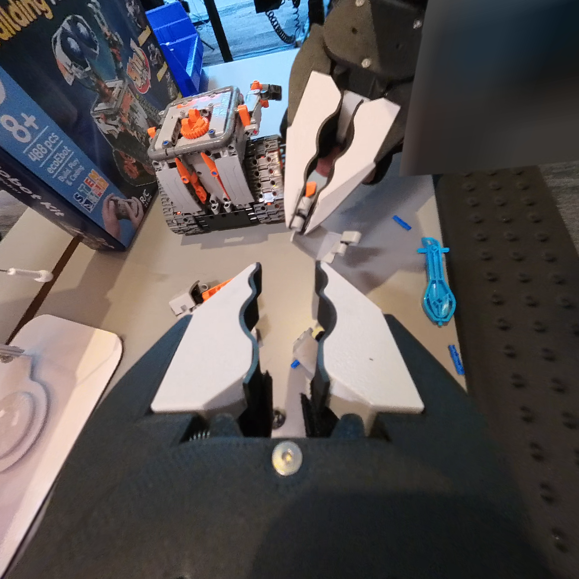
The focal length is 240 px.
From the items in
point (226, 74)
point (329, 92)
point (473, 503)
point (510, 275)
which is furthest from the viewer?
point (226, 74)

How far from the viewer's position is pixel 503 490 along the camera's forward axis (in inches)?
1.89

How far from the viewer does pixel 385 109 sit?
159mm

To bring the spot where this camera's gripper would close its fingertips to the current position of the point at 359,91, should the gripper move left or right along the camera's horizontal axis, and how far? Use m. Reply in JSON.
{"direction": "right", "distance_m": 0.050}

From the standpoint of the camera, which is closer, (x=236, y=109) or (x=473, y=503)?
(x=473, y=503)

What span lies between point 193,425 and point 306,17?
3.205m

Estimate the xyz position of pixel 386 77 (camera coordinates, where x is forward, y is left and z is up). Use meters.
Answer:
(0.156, -0.063, 0.137)

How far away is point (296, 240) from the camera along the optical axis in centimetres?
17.8

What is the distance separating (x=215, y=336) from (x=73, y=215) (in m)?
0.315

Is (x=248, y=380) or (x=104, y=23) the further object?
(x=104, y=23)

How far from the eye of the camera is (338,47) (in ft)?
0.517

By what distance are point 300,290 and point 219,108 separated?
0.200 metres

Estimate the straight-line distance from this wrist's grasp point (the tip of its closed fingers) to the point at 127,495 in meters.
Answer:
0.123

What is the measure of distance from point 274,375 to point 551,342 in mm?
221

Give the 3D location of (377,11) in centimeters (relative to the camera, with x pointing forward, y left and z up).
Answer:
(15.8, -5.7, 18.1)

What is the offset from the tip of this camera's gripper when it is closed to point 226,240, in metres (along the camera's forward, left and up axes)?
(0.168, 0.084, 0.049)

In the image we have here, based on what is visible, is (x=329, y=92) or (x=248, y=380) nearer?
(x=248, y=380)

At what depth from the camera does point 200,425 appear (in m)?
0.063

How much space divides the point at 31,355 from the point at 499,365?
0.481 meters

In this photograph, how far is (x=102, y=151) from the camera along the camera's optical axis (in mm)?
301

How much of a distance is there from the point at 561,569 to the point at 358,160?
0.263m

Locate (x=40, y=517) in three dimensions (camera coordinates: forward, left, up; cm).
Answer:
(21.4, 22.0, -20.1)

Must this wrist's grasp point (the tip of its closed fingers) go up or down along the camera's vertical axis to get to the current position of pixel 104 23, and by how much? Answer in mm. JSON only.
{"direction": "up", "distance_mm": 307}

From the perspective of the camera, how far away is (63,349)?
287 millimetres

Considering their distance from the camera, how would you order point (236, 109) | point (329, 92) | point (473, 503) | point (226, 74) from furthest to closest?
1. point (226, 74)
2. point (236, 109)
3. point (329, 92)
4. point (473, 503)

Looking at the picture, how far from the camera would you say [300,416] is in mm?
211

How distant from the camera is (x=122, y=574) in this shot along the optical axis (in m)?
0.036
